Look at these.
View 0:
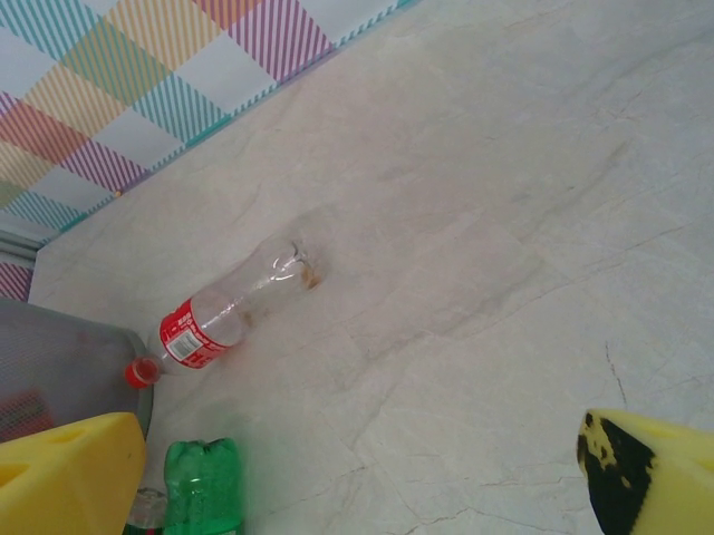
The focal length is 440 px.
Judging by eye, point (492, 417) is 29 cm from the camera.
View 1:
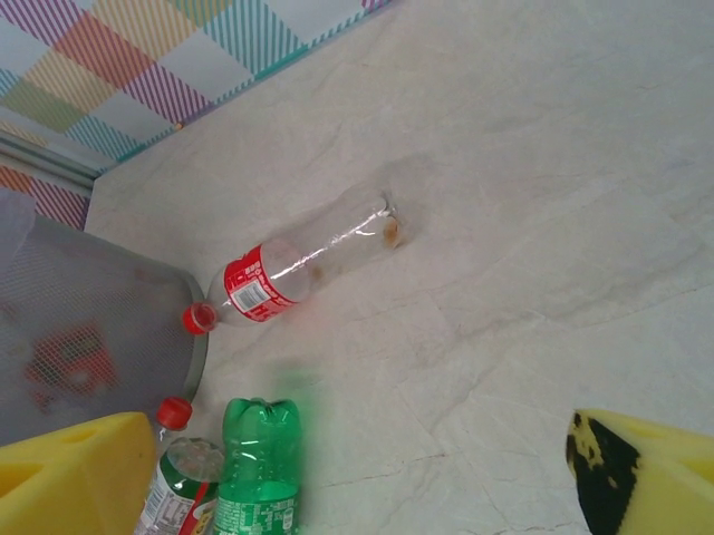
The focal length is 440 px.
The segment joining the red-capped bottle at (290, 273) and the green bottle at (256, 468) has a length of 15 cm.
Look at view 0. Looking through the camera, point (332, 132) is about 46 cm away.
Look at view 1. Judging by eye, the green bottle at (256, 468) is 32 cm from the camera.
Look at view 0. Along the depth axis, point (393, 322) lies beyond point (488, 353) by 5 cm.
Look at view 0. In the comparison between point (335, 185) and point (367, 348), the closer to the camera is point (367, 348).
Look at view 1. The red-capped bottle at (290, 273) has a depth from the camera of 35 cm.
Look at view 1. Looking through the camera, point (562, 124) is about 31 cm away.
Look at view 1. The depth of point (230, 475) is 32 cm.
